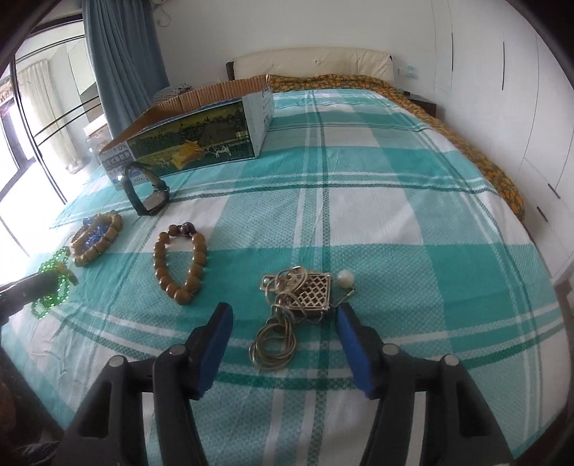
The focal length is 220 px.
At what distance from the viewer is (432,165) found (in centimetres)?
21.4

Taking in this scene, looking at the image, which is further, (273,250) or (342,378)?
(273,250)

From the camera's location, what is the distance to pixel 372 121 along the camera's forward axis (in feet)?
1.06

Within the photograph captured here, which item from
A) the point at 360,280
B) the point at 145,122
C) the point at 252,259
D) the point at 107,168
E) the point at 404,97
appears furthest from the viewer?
the point at 404,97

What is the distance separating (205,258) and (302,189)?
113 mm

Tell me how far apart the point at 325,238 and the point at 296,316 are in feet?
0.22

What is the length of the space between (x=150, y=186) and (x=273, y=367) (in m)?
0.30

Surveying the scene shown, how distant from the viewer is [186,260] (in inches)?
6.65

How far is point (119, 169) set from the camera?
27.1cm

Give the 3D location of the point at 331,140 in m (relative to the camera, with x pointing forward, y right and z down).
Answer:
(0.278, 0.068, -0.151)

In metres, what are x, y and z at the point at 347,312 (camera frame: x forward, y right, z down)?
(0.102, 0.032, 0.031)

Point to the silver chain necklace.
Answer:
(294, 305)

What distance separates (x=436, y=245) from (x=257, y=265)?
0.14 metres

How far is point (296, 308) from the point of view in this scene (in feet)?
0.39

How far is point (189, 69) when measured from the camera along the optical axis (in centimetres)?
175.3

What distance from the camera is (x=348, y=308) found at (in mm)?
104

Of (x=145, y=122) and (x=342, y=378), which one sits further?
(x=145, y=122)

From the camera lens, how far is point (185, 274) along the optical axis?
0.16 meters
